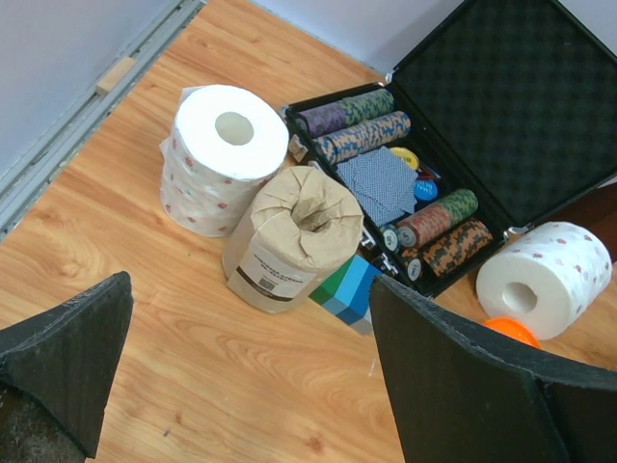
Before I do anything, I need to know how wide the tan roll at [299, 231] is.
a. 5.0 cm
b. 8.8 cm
b.
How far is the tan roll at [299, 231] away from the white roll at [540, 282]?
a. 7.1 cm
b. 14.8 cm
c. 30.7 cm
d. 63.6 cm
c.
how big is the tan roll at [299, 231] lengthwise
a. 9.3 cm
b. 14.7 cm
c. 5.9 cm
b.
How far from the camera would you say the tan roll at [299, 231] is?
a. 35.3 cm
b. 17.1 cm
a.
